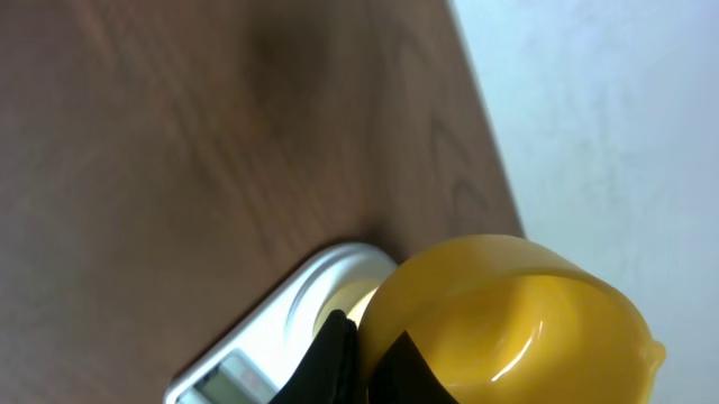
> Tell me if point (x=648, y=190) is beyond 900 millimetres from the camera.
Nope.
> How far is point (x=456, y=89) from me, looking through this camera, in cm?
It's about 45 centimetres away.
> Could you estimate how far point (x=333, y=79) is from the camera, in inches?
13 inches.
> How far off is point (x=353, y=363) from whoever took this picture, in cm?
Approximately 7 centimetres.
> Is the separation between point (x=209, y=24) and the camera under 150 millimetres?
Nope.
